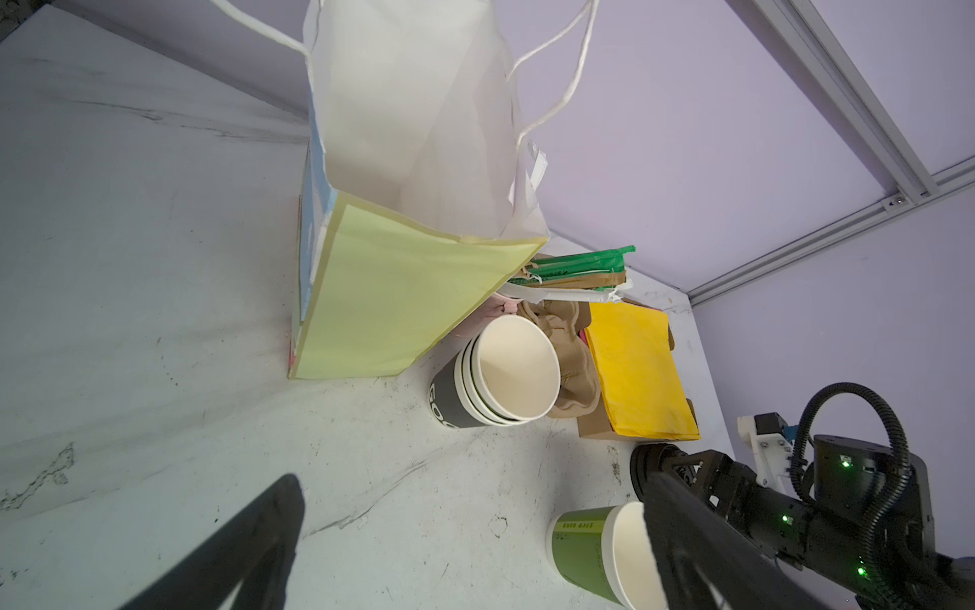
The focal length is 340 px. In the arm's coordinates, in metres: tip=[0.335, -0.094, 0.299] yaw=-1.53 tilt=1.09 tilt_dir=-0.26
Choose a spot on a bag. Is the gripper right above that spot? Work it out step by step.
Bag: at (391, 166)
Where the gripper would land: (315, 517)
Gap right in the image: about -0.005 m (measured parallel to the ground, though from here the point appears right of the landing spot)
Gap up in the image: about 0.328 m
Image right, in the arm's axes = (cos(yaw), sin(yaw)) = (cos(-1.53), sin(-1.53)) = (0.041, -0.999)
Image up, in the arm's axes = (-sin(yaw), cos(yaw)) = (0.999, 0.041)
Move = gap right * image right + gap up * image up = -0.005 * (0.041, -0.999) + 0.328 * (0.999, 0.041) = (0.327, 0.018) m
Target = tip + move = (0.335, -0.094) + (0.327, 0.018) = (0.662, -0.076) m
Length of the move = sqrt(0.327^2 + 0.018^2) = 0.327 m
Lined up (within 0.02 m)? 0.327 >= 0.02, so no
